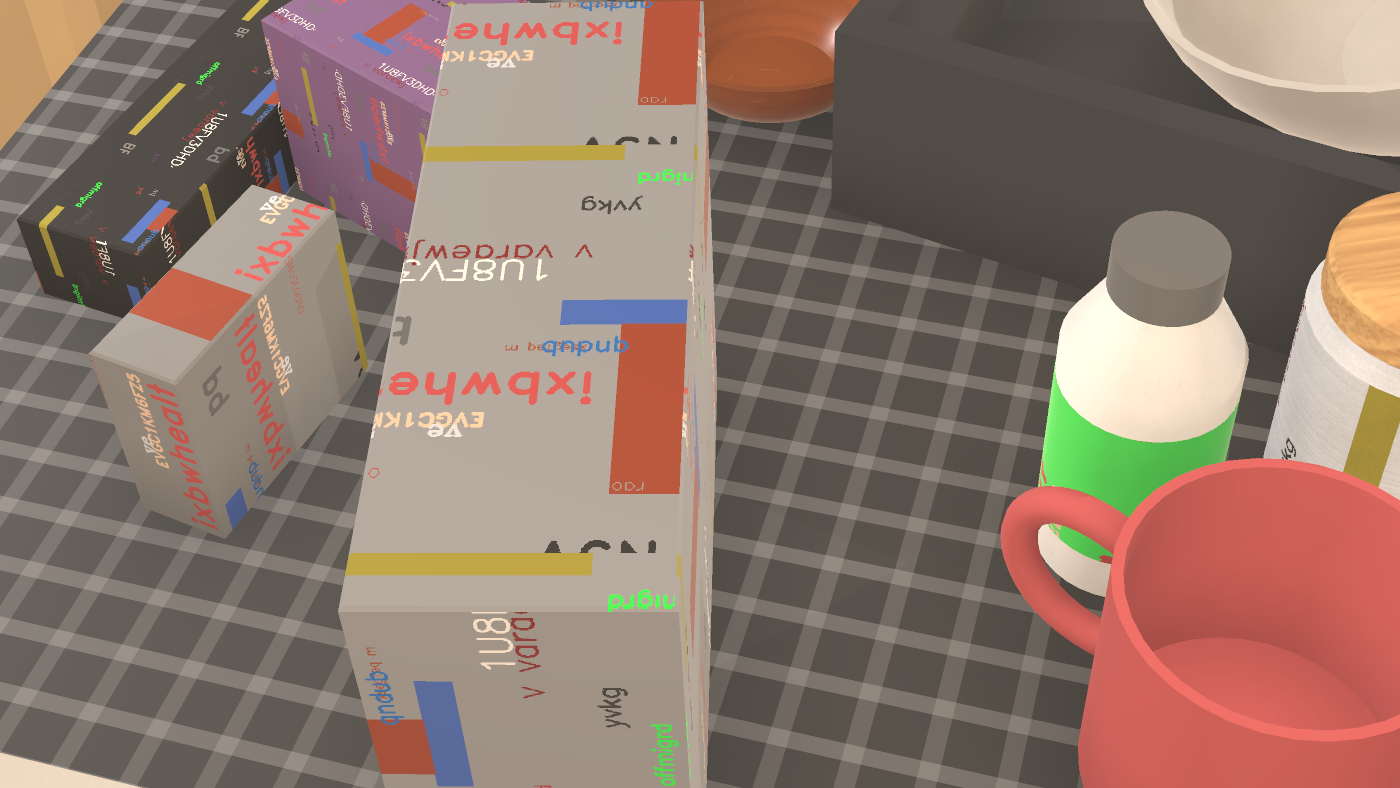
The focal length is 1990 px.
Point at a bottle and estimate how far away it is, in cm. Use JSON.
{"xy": [1141, 379], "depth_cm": 51.4}
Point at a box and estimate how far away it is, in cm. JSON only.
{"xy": [547, 416], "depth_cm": 42.6}
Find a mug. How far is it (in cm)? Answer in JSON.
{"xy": [1235, 625], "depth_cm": 55.2}
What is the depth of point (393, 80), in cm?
62.9
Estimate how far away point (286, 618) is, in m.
0.58
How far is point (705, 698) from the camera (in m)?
0.53
